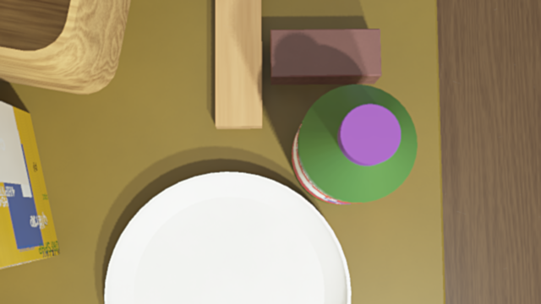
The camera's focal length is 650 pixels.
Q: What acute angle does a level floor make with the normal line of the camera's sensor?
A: 85 deg
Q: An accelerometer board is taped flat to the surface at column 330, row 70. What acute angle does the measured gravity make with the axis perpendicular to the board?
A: 1 deg
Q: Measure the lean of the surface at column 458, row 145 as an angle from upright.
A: 90 deg
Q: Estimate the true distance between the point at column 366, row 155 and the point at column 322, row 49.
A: 137 mm
